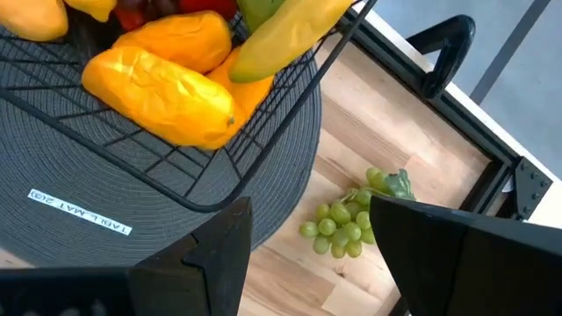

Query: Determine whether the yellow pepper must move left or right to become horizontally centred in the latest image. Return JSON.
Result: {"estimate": "right"}
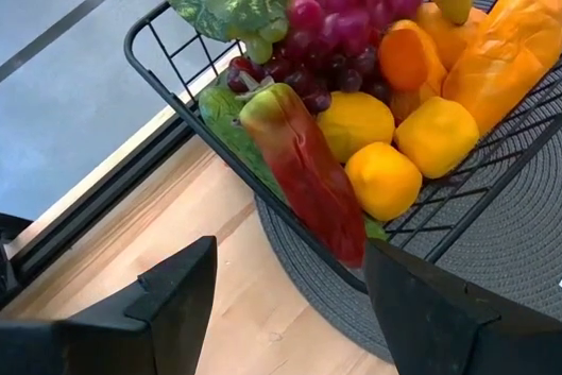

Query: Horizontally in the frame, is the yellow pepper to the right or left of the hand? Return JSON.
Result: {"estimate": "right"}
